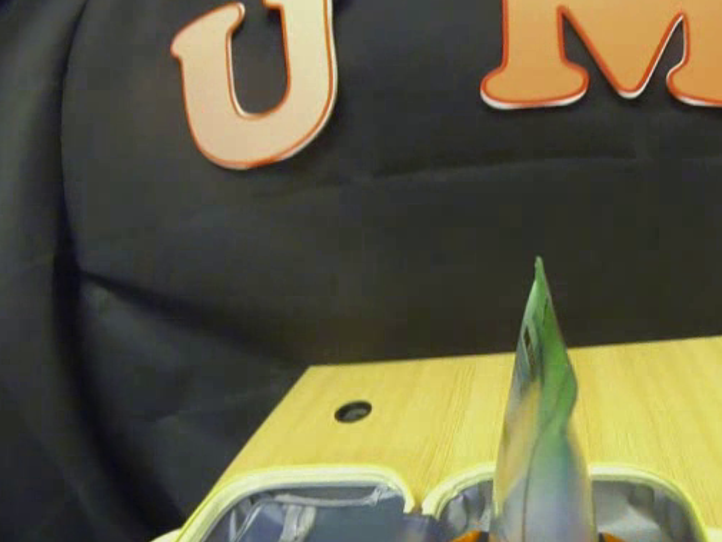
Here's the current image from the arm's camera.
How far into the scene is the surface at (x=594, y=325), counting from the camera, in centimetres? About 59 centimeters.
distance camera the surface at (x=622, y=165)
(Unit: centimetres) About 49 centimeters.
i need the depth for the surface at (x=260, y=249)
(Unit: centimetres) About 71 centimeters.
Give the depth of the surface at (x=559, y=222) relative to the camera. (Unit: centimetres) About 54 centimeters.
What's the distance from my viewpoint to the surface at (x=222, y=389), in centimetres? About 83 centimeters.
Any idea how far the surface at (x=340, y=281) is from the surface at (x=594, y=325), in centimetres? About 38 centimeters.
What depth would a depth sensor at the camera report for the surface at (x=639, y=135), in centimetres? About 46 centimeters.
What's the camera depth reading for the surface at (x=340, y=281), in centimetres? About 69 centimeters.
